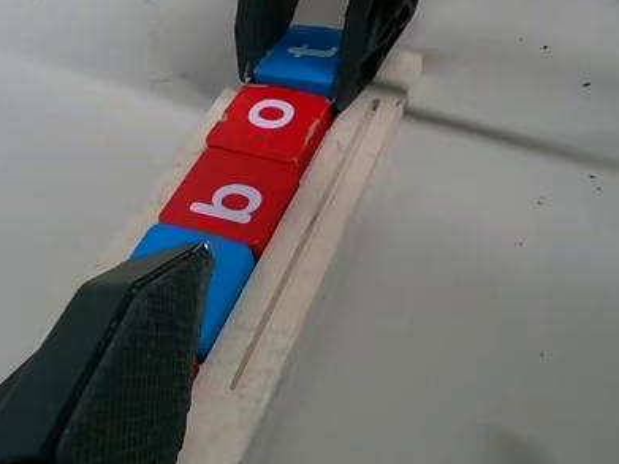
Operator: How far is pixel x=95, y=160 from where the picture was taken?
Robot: around 0.212 m
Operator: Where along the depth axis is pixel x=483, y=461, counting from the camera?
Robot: around 0.135 m
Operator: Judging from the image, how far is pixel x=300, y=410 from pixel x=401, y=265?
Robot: around 0.049 m
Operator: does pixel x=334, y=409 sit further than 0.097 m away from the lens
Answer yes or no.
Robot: yes
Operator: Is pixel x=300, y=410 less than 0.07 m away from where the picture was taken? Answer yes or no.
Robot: no
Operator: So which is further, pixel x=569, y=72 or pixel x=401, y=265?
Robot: pixel x=569, y=72
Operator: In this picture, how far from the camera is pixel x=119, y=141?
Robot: around 0.216 m
